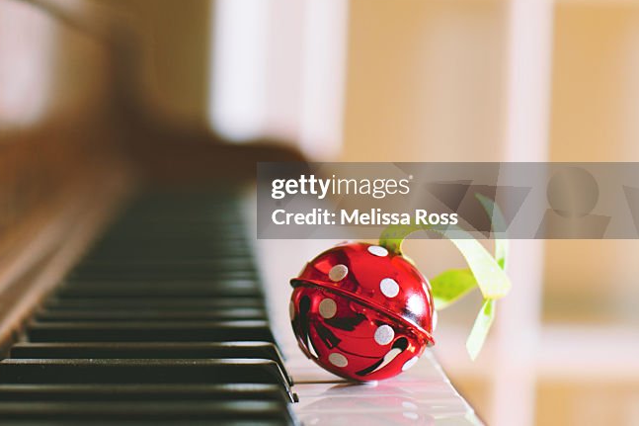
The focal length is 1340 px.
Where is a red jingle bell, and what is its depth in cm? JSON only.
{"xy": [361, 311], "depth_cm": 43.1}
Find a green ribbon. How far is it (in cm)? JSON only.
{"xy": [468, 276], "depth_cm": 47.1}
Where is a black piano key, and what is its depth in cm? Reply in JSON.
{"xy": [132, 392], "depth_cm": 40.5}
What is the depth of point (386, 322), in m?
0.428
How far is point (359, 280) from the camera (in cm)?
43.7
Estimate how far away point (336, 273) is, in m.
0.441
